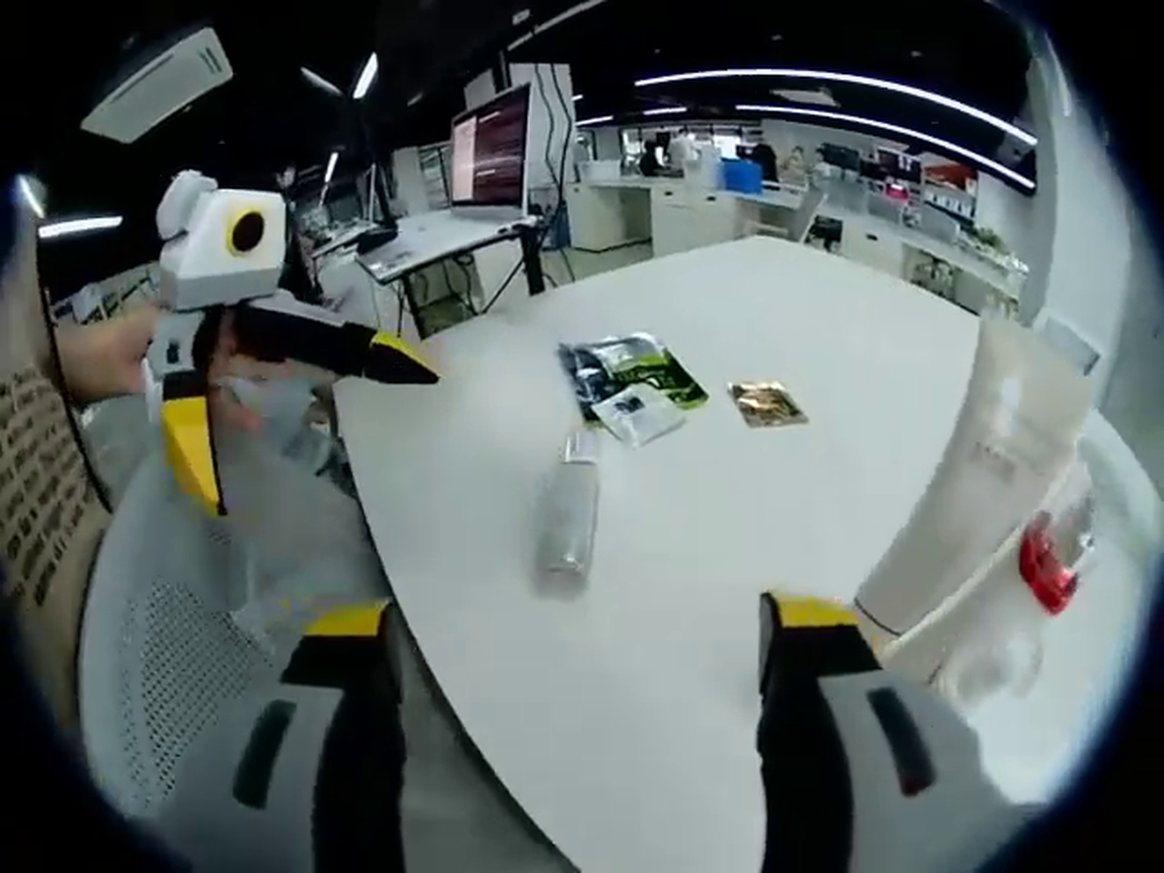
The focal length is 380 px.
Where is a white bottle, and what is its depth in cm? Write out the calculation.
Location: (568, 519)
Edge pixels: (543, 502), (596, 507)
Apparent size = sqrt((596 - 543)^2 + (507 - 502)^2) = 53 px
True size ≈ 3.3 cm
Distance from the camera = focal length * true size / apparent size = 380 * 3.3 / 53 = 23.7 cm
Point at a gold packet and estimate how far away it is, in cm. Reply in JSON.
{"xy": [766, 404], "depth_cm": 32.9}
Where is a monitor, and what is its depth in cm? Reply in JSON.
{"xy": [486, 131], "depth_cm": 51.5}
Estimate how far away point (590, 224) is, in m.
3.310
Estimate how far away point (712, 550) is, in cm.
22.5
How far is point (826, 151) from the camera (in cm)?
299.0
